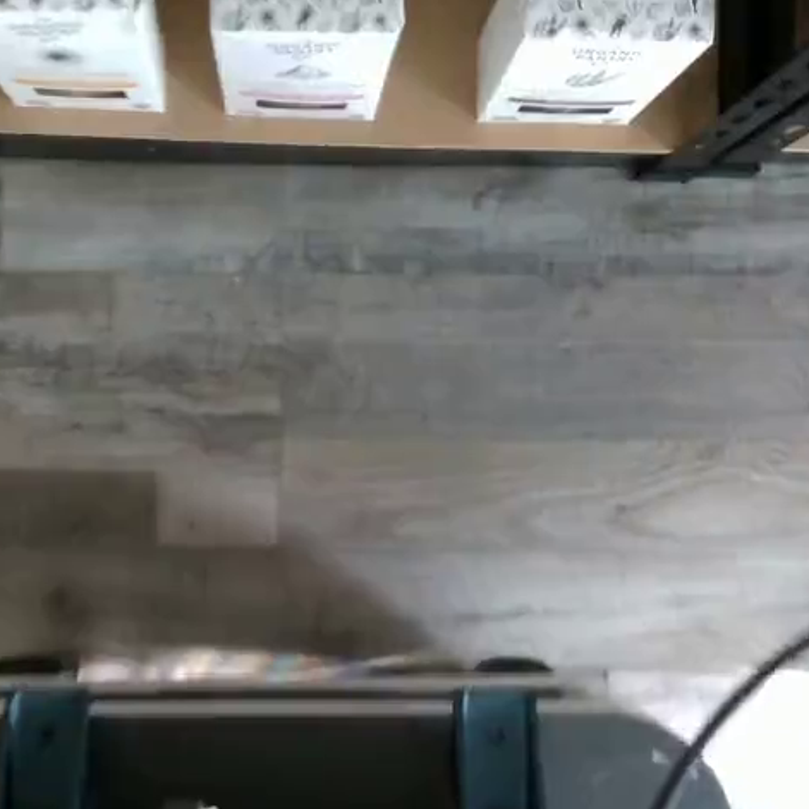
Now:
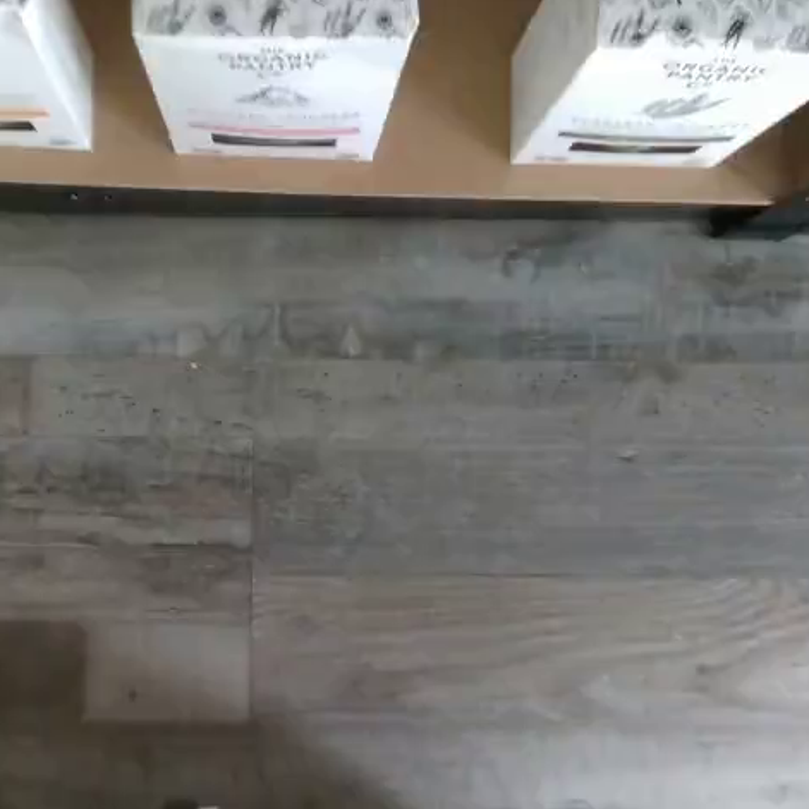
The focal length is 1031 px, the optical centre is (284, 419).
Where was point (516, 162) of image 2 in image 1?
[480, 121]
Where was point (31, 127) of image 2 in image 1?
[124, 95]
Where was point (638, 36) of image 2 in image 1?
[552, 31]
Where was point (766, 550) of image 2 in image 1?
[671, 419]
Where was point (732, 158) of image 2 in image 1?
[640, 119]
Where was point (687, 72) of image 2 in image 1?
[589, 55]
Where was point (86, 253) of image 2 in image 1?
[155, 193]
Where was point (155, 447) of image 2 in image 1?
[207, 341]
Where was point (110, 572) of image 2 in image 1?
[174, 435]
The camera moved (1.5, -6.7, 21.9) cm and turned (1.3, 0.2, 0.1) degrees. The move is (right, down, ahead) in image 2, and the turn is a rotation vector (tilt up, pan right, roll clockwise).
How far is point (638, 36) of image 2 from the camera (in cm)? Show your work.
Match in image 1: (552, 31)
Lens distortion: small
Without the rotation = (552, 31) rotated by (-1.3, -0.2, -0.1) degrees = (545, 57)
Disparity in x = 545 - 638 = -93 px
Pixels from centre = 545 - 284 = 261 px
Depth = (focal length · move right - pixels from centre · move ahead) / disparity = (1031 · 1.5 - 261 · 21.9) / (-93) = (1546.5 - 5715.9) / (-93) = -4169.4 / (-93) = 44.8 cm
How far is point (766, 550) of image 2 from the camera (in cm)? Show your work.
Match in image 1: (671, 419)
Lens distortion: small
Without the rotation = (671, 419) rotated by (-1.3, -0.2, -0.1) degrees = (667, 442)
Disparity in y = 442 - 550 = -108 px
Pixels from centre = 442 - 419 = 23 px
Depth = (focal length · move down - pixels from centre · move ahead) / disparity = (1031 · (-6.7) - 23 · 21.9) / (-108) = (-6907.7 - 503.7) / (-108) = -7411.4 / (-108) = 68.6 cm
